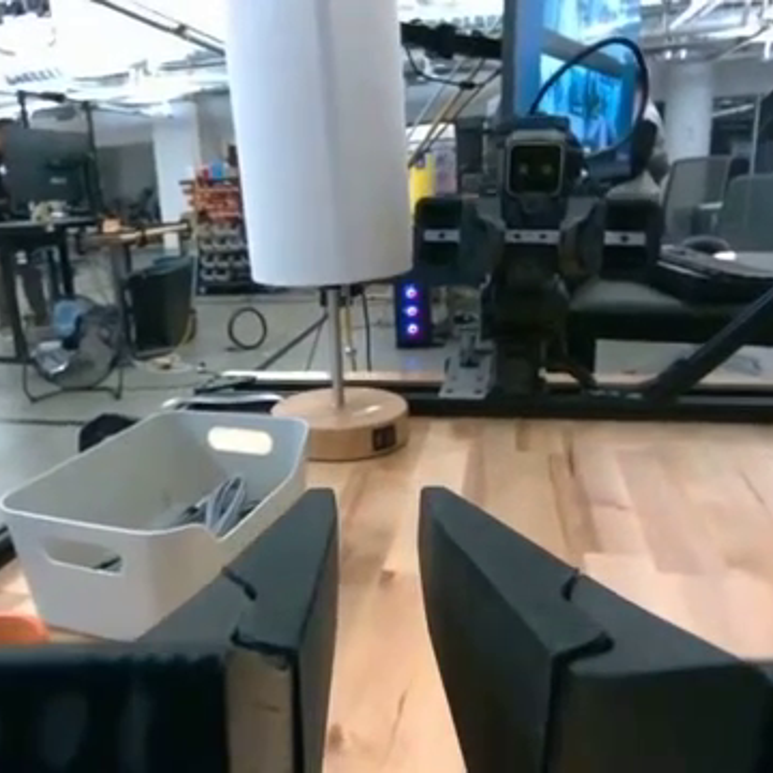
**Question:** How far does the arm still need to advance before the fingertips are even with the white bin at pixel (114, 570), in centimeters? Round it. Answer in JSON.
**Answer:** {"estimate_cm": 24}

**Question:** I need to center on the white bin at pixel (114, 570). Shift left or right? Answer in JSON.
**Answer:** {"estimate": "left"}

